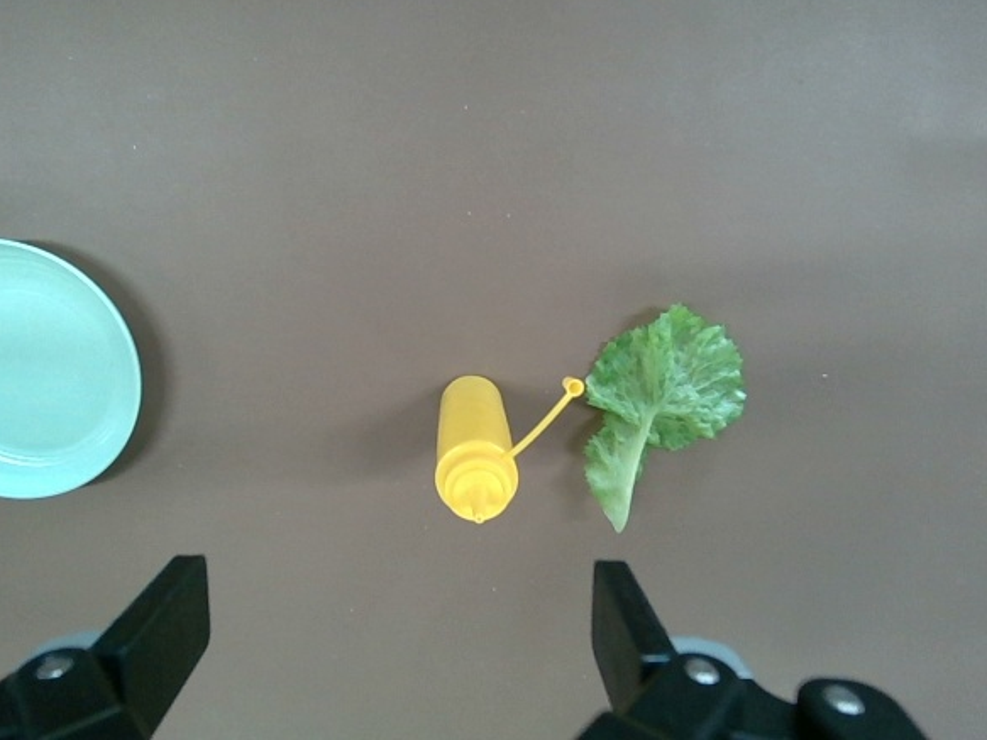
If I tell the robot to shift its gripper leftward in the camera frame, will that help it reach the lettuce leaf?
No.
If the gripper sweeps from the far right of the camera view to the far left, does it pass the lettuce leaf after or before passing its current position?
Before.
